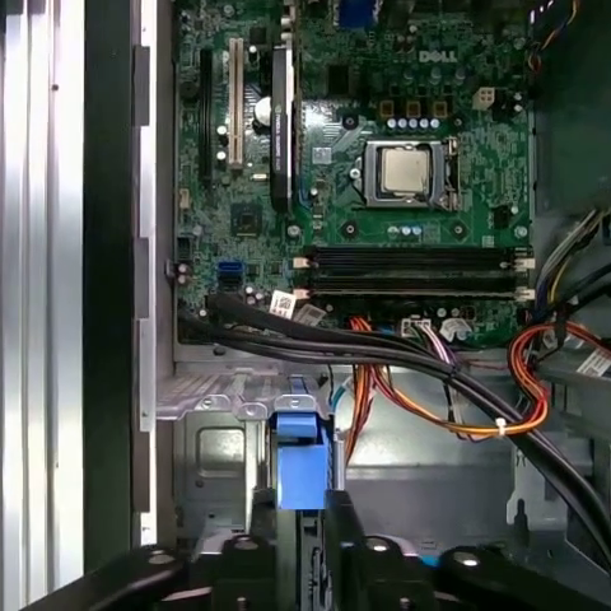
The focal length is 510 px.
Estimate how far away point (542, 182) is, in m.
0.346
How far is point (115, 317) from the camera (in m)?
0.191
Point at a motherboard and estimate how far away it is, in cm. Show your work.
Position in the image: (355, 133)
Edges: (177, 173), (530, 173)
Apparent span = 530 - 177 = 353 px
Actual span: about 24.5 cm
Depth = focal length * actual span / apparent span = 510 * 24.5 / 353 = 35.4 cm
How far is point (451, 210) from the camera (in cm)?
34.7
